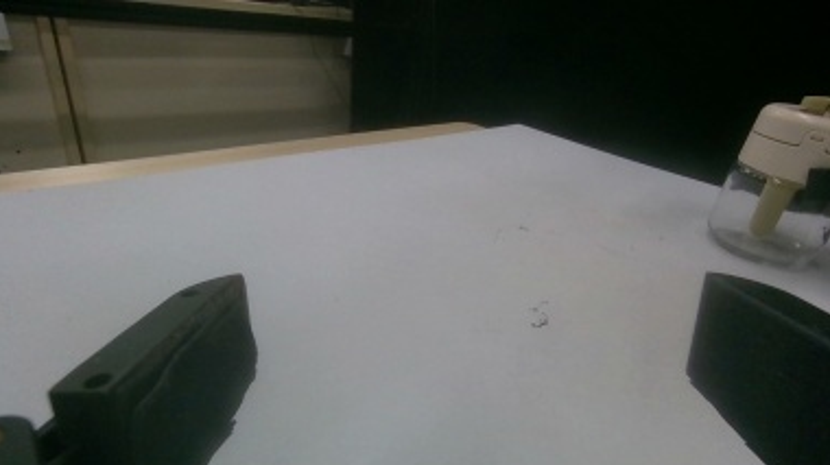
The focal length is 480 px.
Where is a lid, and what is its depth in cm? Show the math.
Pixel: (807, 136)
Edges: (801, 182), (824, 97)
Apparent size = √((824 − 801)² + (182 − 97)²) = 88 px
True size ≈ 6.4 cm
Distance from the camera = focal length × true size / apparent size = 480 × 6.4 / 88 = 34.9 cm
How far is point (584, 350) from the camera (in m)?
0.251
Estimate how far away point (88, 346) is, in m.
0.206
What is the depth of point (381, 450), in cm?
18.0
